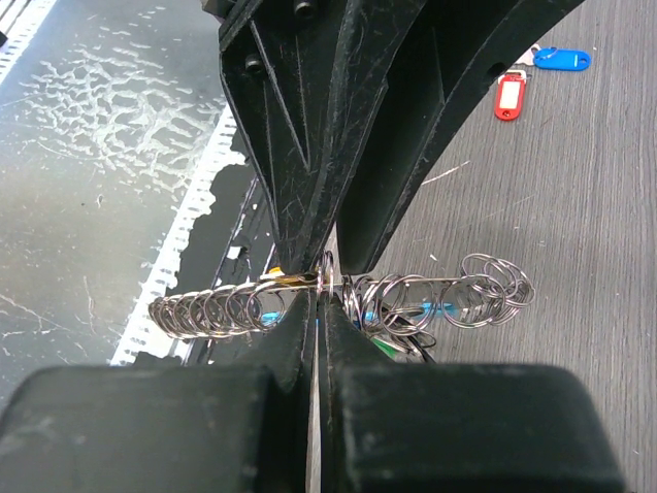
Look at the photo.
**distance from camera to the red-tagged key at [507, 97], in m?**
0.376 meters

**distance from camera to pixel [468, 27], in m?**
0.113 meters

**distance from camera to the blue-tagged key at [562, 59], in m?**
0.384 meters

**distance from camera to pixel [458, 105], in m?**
0.124 meters

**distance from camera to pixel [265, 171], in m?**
0.139 meters

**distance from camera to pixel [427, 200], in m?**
0.357 meters

